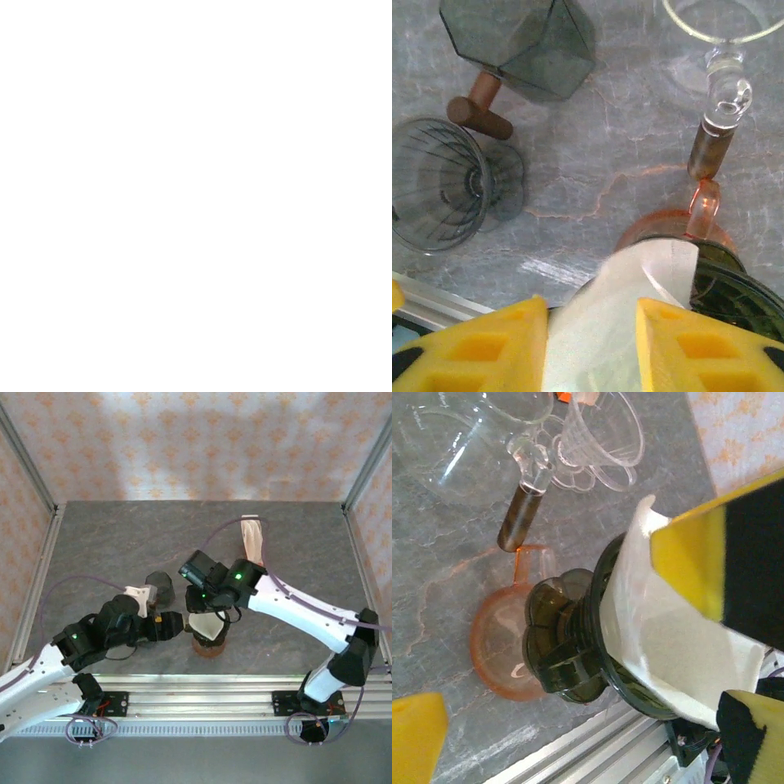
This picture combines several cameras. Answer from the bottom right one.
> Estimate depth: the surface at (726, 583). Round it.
9 cm.
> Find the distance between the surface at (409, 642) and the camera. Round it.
The depth is 24 cm.
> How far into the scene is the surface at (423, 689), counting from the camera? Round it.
I'd say 24 cm.
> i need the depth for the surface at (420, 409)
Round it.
28 cm.
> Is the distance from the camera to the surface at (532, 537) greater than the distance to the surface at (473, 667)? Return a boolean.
true
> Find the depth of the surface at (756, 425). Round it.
It's 66 cm away.
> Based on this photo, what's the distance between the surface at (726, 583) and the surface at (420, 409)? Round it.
Roughly 32 cm in a straight line.
